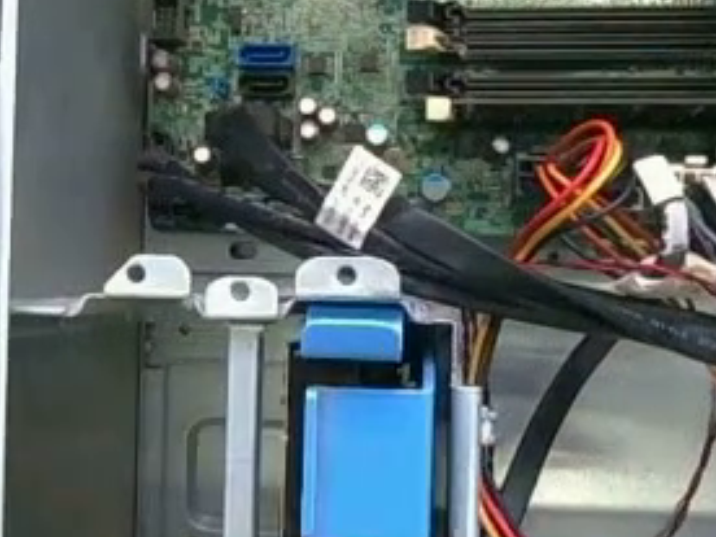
**Question:** What's the range from the camera to the spot at pixel (361, 40), in cm? Just the number.
**Answer:** 31.4

**Question:** Depth of the spot at pixel (265, 421) from the viewer, in cm? Just the number.
**Answer:** 18.1

**Question:** Give the depth of the spot at pixel (387, 201) relative to the camera. Measure in cm. Just the number.
**Answer:** 24.1

**Question:** What is the Euclidean distance between the spot at pixel (387, 201) and the spot at pixel (193, 522), in cm? Just the number.
**Answer:** 14.4

